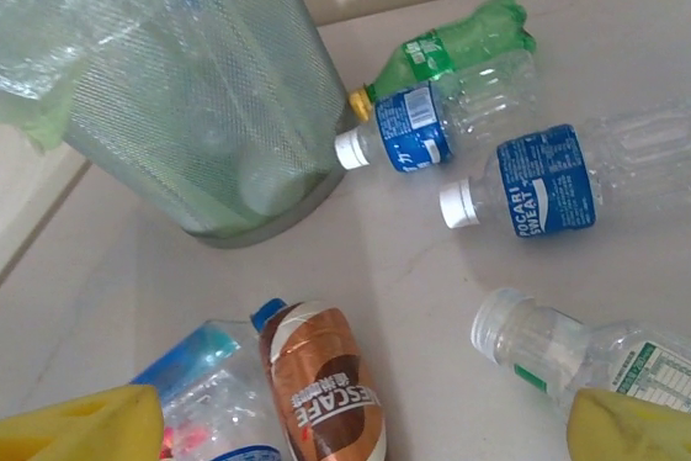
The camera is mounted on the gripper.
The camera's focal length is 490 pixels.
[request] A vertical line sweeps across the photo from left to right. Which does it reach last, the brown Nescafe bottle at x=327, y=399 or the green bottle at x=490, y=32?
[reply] the green bottle
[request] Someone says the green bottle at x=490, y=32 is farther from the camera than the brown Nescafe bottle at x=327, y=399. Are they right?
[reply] yes
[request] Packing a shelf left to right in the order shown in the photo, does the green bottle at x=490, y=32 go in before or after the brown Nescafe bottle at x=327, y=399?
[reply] after
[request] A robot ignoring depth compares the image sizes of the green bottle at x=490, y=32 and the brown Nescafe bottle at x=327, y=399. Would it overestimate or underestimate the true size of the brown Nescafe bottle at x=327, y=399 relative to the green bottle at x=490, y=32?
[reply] overestimate
